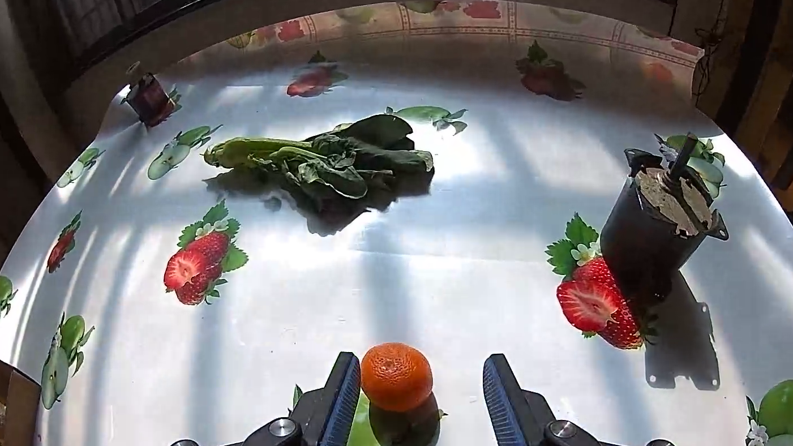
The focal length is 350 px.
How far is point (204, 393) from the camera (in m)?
0.153
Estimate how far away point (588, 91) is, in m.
0.302
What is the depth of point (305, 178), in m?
0.206
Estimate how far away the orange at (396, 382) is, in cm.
14.7
